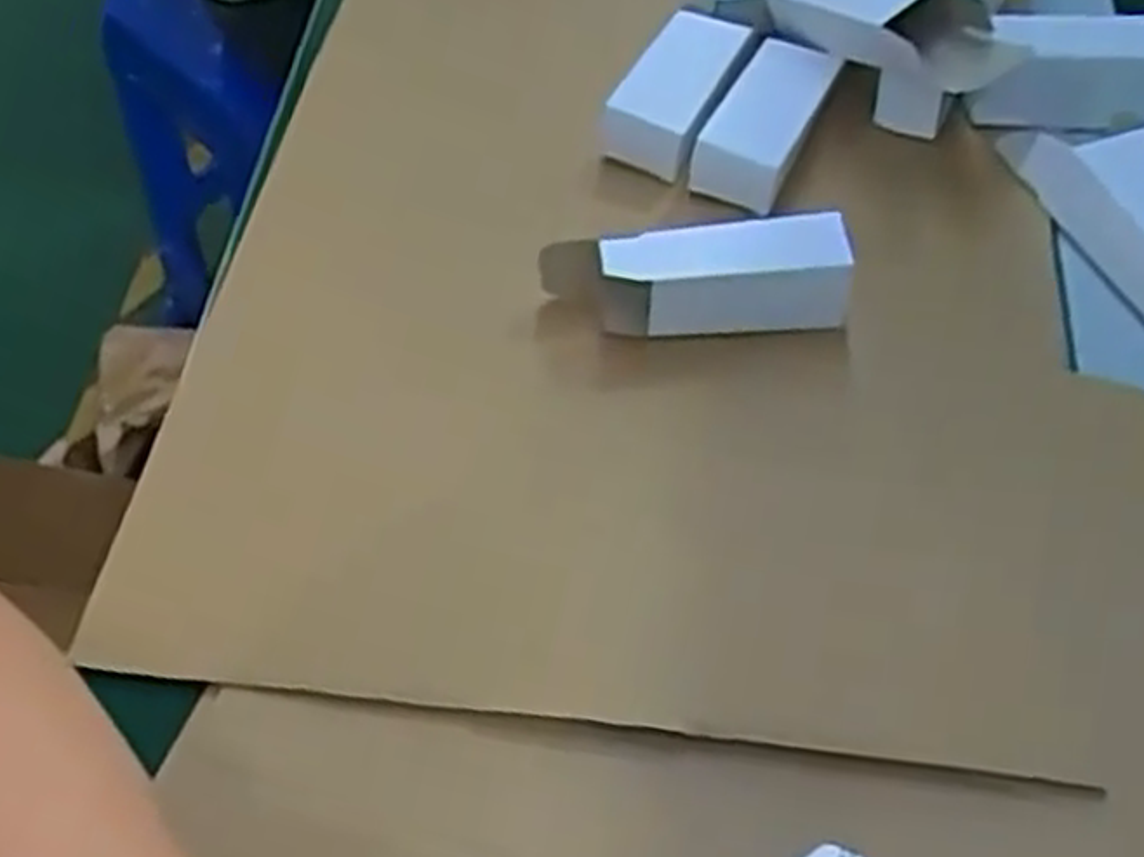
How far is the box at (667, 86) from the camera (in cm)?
65.7
